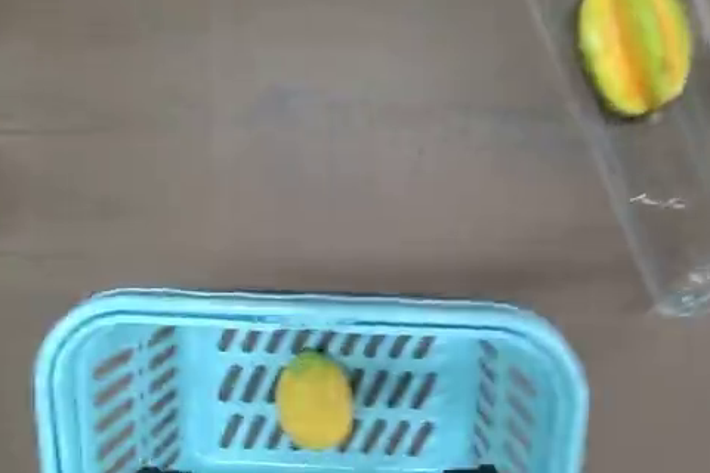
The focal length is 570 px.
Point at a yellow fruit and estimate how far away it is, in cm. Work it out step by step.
Position in the image: (315, 399)
Endpoints: (315, 352), (315, 450)
Apparent size = 450 − 352 = 98 px
Actual size ≈ 8.1 cm
Distance from the camera = focal length × actual size / apparent size = 570 × 8.1 / 98 = 47.1 cm
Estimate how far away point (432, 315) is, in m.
0.320
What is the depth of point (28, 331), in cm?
51.6
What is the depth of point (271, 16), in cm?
45.7
